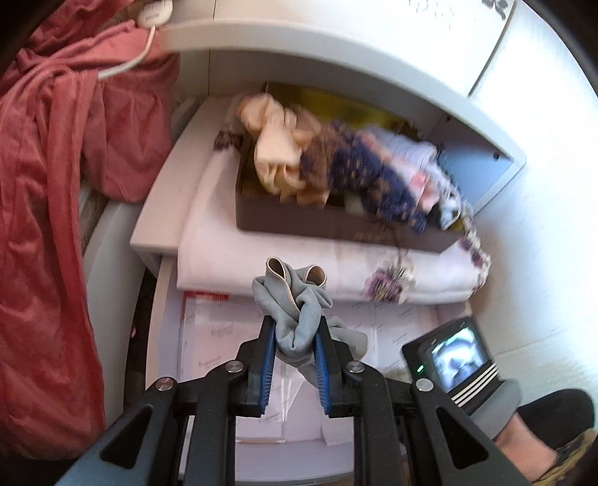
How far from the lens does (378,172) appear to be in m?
0.206

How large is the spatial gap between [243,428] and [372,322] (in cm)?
24.2

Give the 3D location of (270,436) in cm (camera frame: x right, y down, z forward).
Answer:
(-3.3, 22.7, 23.1)

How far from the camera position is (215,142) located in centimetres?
26.5

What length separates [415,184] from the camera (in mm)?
209

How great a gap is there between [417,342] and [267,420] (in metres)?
0.204

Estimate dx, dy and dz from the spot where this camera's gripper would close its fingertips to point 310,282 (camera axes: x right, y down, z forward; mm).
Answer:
(8, -22, 0)

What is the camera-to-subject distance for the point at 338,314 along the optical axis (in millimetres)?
327

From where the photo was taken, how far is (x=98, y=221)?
19.2 cm

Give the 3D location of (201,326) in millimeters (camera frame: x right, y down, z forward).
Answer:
(-124, 87, 275)

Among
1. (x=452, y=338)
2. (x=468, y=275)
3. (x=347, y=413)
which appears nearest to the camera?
(x=347, y=413)

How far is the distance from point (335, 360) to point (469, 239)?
370mm

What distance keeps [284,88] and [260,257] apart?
307 millimetres

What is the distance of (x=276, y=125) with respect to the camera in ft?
0.721

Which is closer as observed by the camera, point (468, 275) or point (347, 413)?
point (347, 413)

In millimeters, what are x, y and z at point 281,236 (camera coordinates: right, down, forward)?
(-15, -22, 230)

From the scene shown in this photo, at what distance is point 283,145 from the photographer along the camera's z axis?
205mm

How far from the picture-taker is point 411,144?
0.279 meters

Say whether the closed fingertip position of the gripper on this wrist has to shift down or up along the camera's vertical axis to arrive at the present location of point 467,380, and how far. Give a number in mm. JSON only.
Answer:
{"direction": "down", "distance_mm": 78}

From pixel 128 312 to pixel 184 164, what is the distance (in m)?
0.215

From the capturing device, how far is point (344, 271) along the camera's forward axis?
0.233m

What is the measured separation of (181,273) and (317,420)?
9.79 inches

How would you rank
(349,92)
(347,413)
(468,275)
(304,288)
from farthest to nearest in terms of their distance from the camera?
1. (349,92)
2. (468,275)
3. (304,288)
4. (347,413)

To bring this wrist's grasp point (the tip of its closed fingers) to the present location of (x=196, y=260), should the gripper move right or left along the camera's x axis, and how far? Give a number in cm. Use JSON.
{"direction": "left", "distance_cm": 9.3}

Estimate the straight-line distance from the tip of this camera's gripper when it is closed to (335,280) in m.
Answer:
0.107

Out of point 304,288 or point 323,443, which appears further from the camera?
point 323,443

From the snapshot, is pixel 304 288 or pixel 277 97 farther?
pixel 277 97
